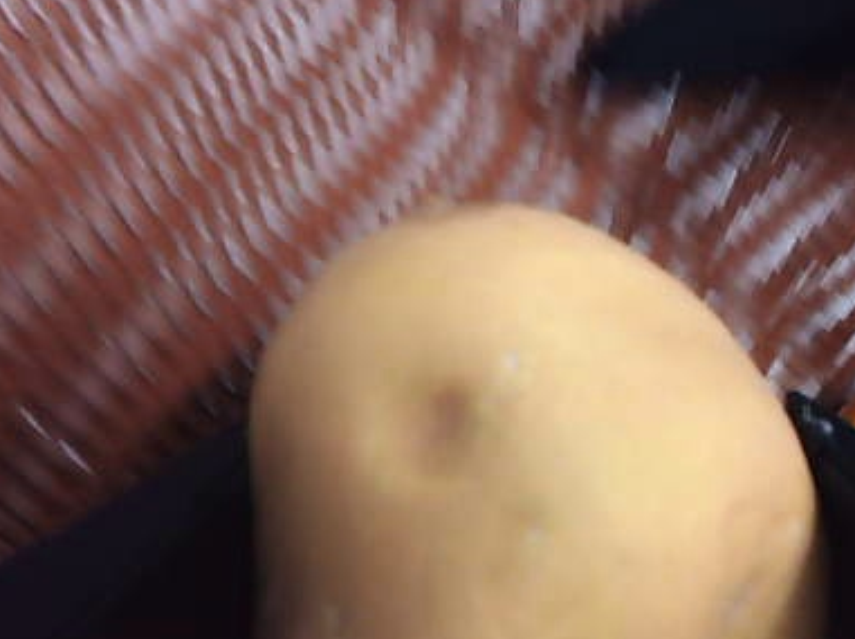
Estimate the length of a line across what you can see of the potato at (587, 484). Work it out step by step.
True size ≈ 5.5 cm
Edges: (256, 484), (808, 484)
Size in the image = 808 − 256 = 552 px
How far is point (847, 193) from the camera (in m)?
0.235
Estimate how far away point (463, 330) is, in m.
0.091
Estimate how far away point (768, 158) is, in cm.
23.6
